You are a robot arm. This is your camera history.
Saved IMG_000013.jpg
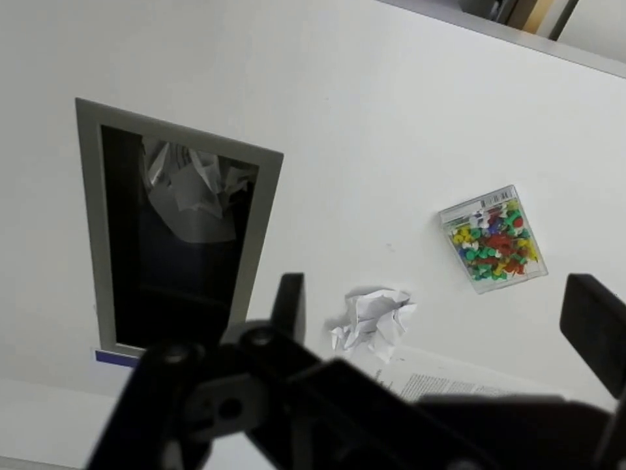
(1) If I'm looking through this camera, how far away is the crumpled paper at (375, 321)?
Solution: Seen from the camera, the crumpled paper at (375, 321) lies at a depth of 51.5 centimetres.
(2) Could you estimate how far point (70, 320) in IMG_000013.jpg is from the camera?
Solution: Point (70, 320) in IMG_000013.jpg lies at roughly 57.6 centimetres from the camera.
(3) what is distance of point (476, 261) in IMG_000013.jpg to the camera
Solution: Point (476, 261) in IMG_000013.jpg sits 44.4 centimetres from the camera.
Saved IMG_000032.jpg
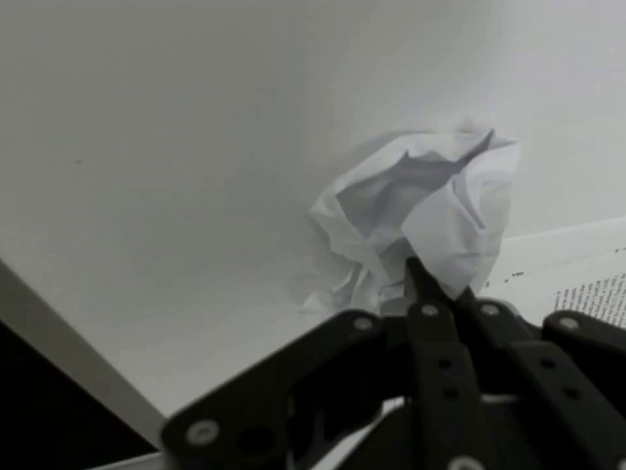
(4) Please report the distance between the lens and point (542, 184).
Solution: In this image, the depth of point (542, 184) is roughly 17.8 centimetres.
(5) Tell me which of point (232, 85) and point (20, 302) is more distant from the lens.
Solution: Comparing how far point (232, 85) and point (20, 302) are from the camera, the farther is point (20, 302).
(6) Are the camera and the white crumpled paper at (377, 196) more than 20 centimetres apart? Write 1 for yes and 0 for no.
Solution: 0
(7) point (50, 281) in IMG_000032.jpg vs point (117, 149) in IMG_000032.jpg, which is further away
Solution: Of the pair point (50, 281) in IMG_000032.jpg and point (117, 149) in IMG_000032.jpg, the one farther out is point (50, 281) in IMG_000032.jpg.
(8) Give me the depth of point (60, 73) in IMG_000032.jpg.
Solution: Seen from the camera, point (60, 73) in IMG_000032.jpg lies at a depth of 12.7 centimetres.
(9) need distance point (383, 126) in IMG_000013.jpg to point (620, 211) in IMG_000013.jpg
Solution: The actual distance between point (383, 126) in IMG_000013.jpg and point (620, 211) in IMG_000013.jpg is close to 22.1 centimetres.
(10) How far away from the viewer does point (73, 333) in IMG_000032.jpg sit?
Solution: The depth at point (73, 333) in IMG_000032.jpg is 19.7 centimetres.
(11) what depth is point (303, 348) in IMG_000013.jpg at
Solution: The camera sees point (303, 348) in IMG_000013.jpg at a depth of 11.2 centimetres.
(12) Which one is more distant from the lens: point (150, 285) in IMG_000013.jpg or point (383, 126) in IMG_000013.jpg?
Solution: In terms of distance to the camera, between point (150, 285) in IMG_000013.jpg and point (383, 126) in IMG_000013.jpg the larger belongs to point (150, 285) in IMG_000013.jpg.
